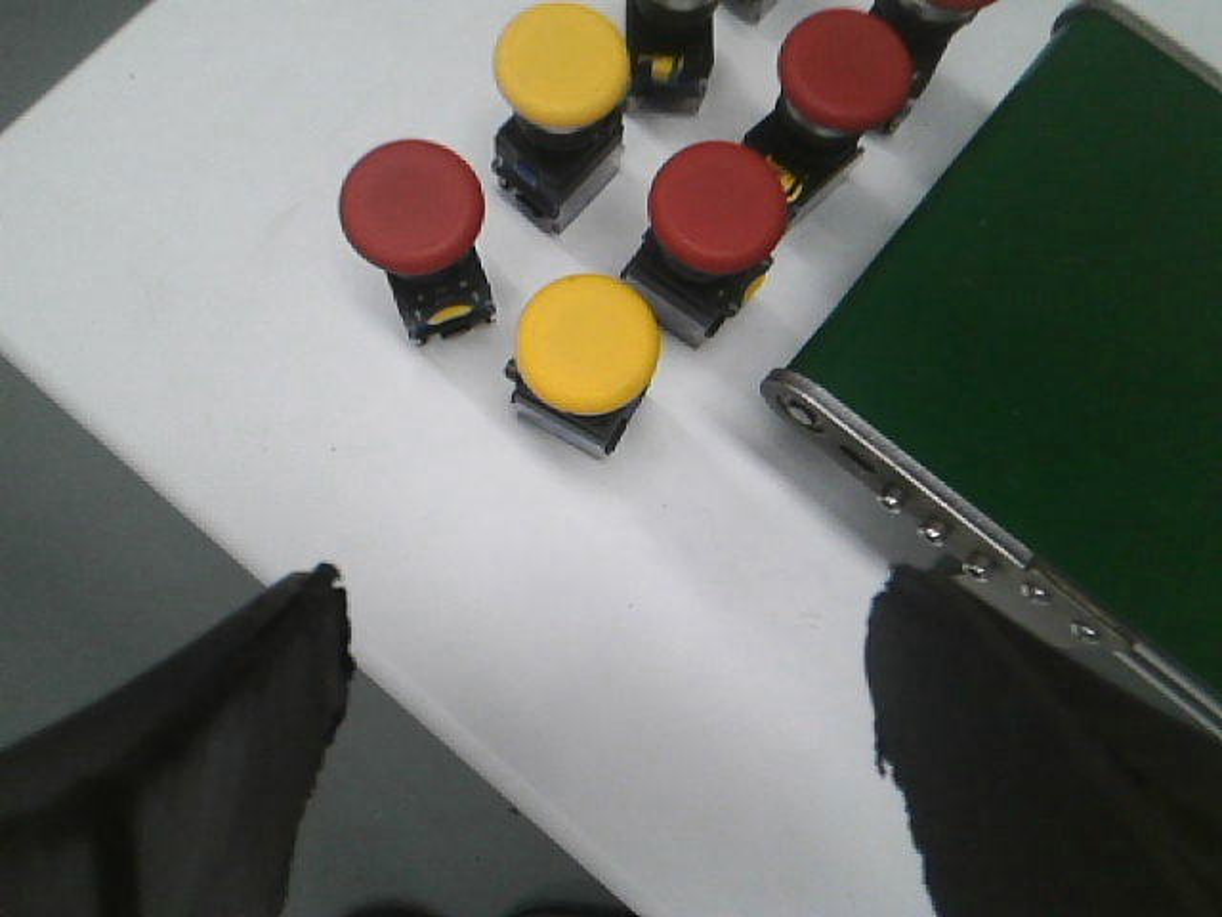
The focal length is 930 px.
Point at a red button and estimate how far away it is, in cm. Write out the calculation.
Location: (409, 199)
Endpoints: (348, 175), (474, 238)
Apparent size = √((474 − 348)² + (238 − 175)²) = 141 px
True size ≈ 3.7 cm
Distance = focal length × true size / apparent size = 930 × 3.7 / 141 = 24.4 cm
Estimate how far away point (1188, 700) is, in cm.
24.3
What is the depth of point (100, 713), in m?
0.078
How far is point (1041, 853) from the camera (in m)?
0.081
